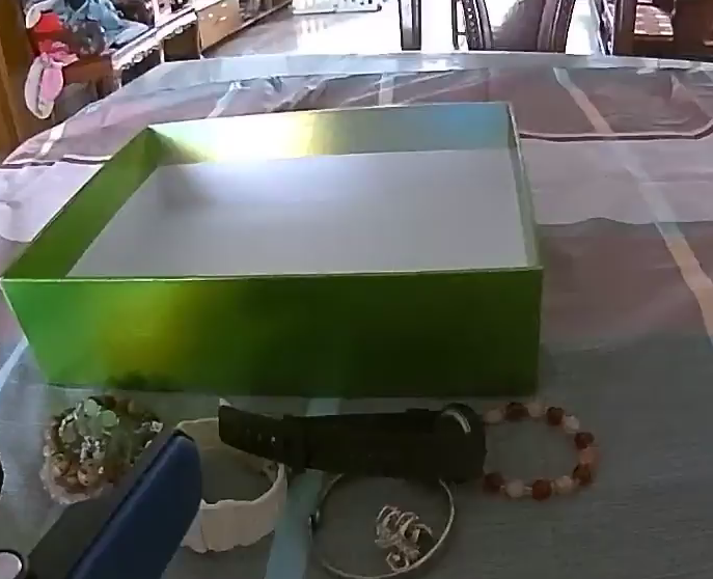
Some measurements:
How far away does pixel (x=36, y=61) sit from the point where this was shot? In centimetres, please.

Around 278.4 cm.

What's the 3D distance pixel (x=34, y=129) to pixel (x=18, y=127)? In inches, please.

Around 4.2 in.

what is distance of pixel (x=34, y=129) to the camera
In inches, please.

Around 121.6 in.

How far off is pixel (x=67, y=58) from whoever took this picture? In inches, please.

Around 110.2 in.

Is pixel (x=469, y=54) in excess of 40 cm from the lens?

Yes.

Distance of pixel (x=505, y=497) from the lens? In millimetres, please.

Around 253 mm.

